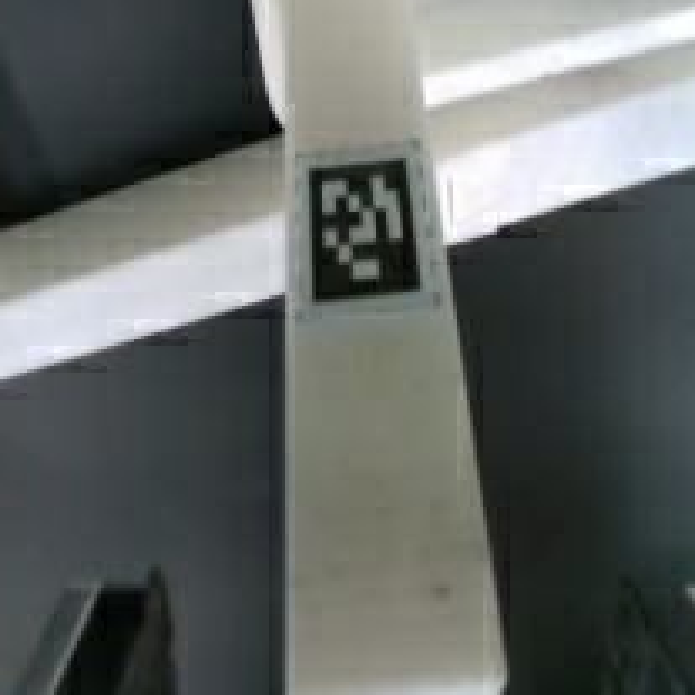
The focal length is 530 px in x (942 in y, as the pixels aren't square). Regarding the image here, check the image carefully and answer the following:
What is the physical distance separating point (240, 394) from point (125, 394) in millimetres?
55

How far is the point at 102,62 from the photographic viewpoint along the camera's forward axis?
193mm

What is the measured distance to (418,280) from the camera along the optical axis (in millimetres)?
97

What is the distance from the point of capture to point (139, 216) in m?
0.203

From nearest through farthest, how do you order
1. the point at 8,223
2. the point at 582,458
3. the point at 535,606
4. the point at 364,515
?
the point at 364,515 < the point at 8,223 < the point at 582,458 < the point at 535,606

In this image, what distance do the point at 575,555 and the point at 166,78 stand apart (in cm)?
27.0

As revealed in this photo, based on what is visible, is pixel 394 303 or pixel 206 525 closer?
pixel 394 303

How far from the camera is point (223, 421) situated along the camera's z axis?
0.270m

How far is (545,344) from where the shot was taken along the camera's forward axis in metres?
0.250

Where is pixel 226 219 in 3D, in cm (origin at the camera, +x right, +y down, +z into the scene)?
(-4.3, -2.6, 18.9)

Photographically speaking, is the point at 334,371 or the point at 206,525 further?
the point at 206,525

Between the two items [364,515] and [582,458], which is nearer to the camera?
[364,515]

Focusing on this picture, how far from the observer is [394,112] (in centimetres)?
11.4

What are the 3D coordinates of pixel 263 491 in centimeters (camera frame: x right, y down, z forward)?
(-4.6, 4.5, 29.3)

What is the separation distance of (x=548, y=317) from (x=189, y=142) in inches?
6.39

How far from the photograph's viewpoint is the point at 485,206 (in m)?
0.185

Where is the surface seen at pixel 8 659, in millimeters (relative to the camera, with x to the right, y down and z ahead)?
(-229, 119, 362)

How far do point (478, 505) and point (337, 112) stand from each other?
2.31 inches

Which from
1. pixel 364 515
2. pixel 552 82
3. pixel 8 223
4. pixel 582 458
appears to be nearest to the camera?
pixel 364 515

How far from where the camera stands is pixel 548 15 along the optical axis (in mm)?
184

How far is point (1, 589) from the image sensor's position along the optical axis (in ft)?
1.077

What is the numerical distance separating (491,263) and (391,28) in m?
0.119

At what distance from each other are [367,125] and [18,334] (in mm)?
160
